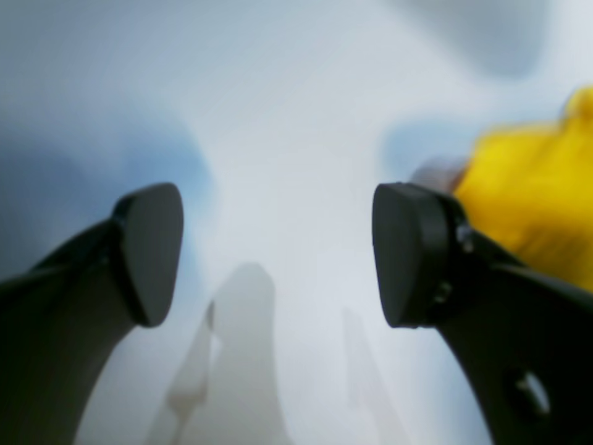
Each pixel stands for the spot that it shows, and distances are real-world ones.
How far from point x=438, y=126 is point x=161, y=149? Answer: Roughly 7.4in
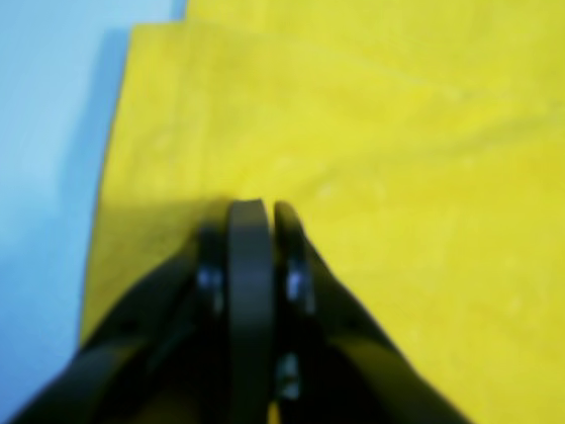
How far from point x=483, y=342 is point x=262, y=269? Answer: Roughly 2.8in
